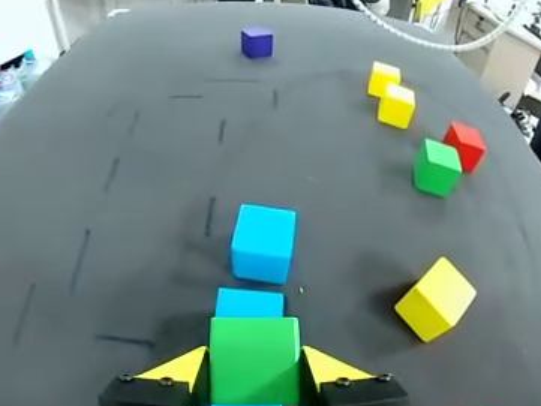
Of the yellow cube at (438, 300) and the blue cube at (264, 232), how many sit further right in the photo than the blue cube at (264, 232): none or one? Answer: one
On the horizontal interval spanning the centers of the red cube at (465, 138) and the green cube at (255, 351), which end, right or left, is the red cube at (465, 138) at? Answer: right
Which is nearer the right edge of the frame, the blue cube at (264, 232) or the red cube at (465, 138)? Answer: the red cube
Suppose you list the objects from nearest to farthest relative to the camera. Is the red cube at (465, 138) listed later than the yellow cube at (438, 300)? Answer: yes
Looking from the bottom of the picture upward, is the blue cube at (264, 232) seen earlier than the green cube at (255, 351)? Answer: no
